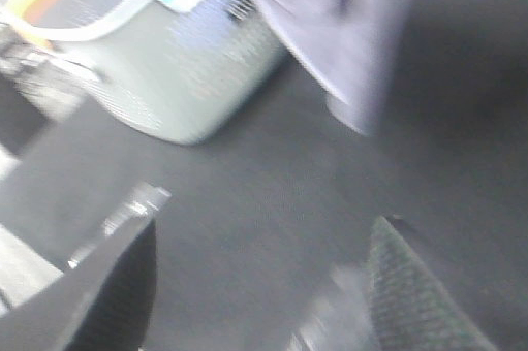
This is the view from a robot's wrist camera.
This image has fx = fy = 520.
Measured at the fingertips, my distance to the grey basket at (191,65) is 0.44 metres.
